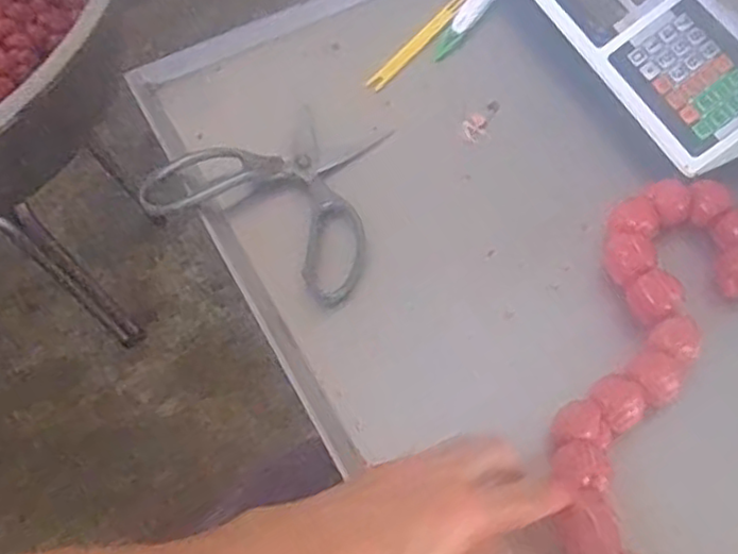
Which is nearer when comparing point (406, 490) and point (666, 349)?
point (406, 490)

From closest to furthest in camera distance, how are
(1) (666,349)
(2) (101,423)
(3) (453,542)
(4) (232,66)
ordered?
(3) (453,542) < (1) (666,349) < (4) (232,66) < (2) (101,423)

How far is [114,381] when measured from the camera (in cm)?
135.5

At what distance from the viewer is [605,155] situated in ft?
1.825

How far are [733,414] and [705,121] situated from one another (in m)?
0.236

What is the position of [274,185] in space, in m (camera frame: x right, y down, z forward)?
(-0.075, -0.076, 0.597)

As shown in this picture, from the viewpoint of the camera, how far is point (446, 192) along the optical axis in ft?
1.921

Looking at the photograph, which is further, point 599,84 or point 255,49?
point 255,49

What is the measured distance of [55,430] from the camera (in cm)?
133.9

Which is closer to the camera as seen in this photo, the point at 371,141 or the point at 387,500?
the point at 387,500

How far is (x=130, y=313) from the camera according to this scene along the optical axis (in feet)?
4.511

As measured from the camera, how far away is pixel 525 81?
24.06 inches

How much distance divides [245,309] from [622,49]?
3.109 feet

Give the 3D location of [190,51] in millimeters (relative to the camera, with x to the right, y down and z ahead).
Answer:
(-158, -204, 661)

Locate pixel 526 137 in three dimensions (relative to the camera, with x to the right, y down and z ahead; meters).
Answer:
(0.136, -0.120, 0.592)

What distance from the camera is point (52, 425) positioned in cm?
134.1

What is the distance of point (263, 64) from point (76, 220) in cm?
94.2

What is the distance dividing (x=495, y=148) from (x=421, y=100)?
84 mm

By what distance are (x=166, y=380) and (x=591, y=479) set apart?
3.477 feet

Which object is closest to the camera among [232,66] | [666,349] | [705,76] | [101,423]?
[666,349]

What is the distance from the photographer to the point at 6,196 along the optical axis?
3.022ft

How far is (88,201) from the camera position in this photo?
1481 mm

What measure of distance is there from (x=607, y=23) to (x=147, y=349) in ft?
3.425
